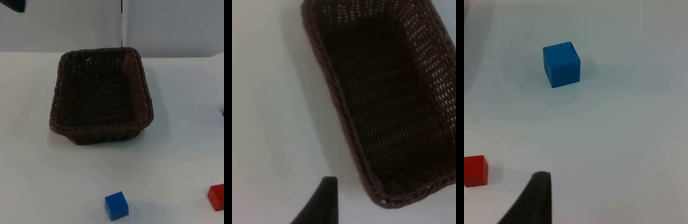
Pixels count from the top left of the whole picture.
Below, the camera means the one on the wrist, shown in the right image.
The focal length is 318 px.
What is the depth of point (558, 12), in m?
0.67
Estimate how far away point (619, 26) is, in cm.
63.6
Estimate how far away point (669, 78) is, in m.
0.54
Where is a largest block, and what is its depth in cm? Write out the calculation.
Location: (561, 64)
Edges: (557, 44), (567, 85)
Size in pixels = √((567 - 557)² + (85 - 44)²) = 42 px
Real size ≈ 6.9 cm
Distance = focal length · real size / size in pixels = 318 · 6.9 / 42 = 52.2 cm
